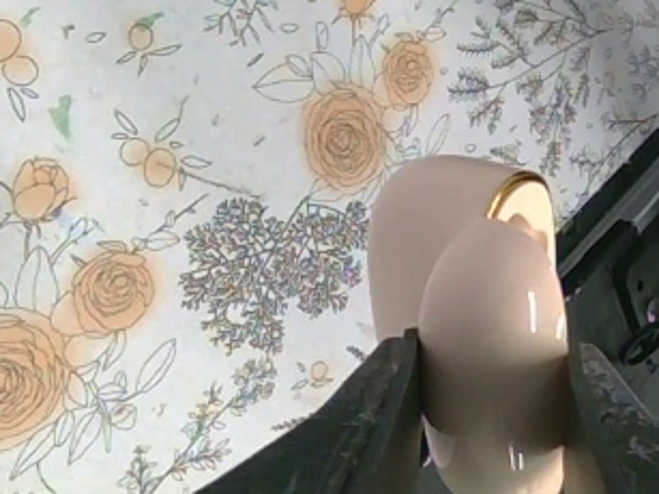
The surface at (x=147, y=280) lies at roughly thirteen inches from the camera.
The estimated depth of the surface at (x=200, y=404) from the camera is thirteen inches.
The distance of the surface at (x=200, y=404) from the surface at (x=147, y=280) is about two inches.
